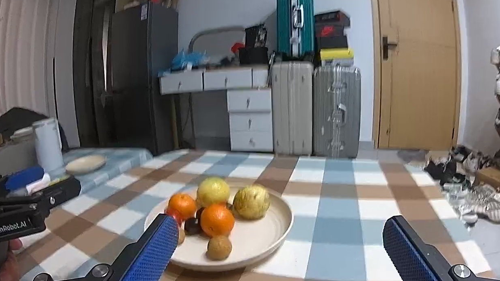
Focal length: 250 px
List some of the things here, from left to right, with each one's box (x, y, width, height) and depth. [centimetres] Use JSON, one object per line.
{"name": "white plate", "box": [65, 155, 41, 20], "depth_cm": 78.9}
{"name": "black refrigerator", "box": [106, 2, 72, 153], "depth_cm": 182.9}
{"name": "white plate", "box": [145, 190, 148, 82], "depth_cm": 29.7}
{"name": "orange fruit", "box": [168, 193, 29, 27], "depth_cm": 33.2}
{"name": "orange fruit", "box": [200, 203, 35, 34], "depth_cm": 28.7}
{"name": "small brown fruit", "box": [206, 236, 26, 24], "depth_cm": 25.1}
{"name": "silver suitcase", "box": [271, 62, 43, 93], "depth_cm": 179.8}
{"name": "silver suitcase", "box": [313, 66, 48, 92], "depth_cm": 175.1}
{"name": "cardboard box", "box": [316, 35, 32, 16], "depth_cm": 182.4}

